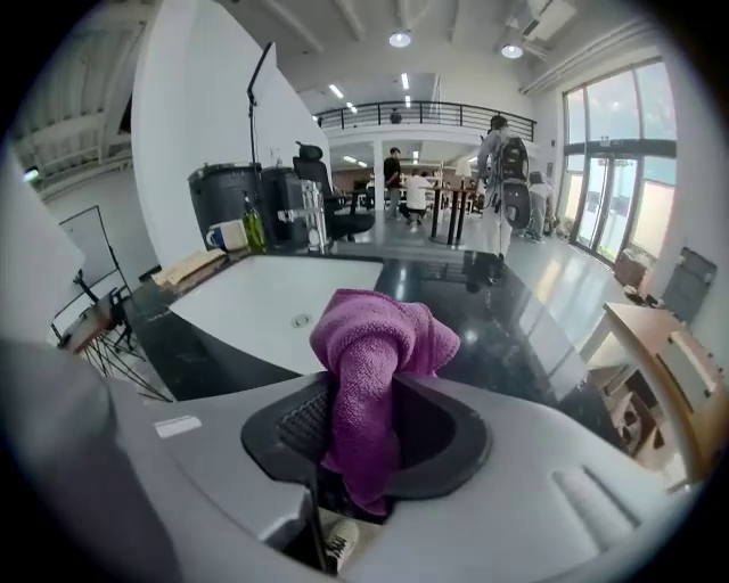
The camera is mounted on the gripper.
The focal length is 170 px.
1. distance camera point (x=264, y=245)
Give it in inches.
21.7 in
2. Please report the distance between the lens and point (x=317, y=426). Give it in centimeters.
7.4 cm
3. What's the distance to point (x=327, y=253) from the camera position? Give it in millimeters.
448 mm
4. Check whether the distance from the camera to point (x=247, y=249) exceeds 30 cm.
Yes
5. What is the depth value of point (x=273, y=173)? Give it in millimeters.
1518 mm
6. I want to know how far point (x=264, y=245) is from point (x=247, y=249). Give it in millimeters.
69 mm
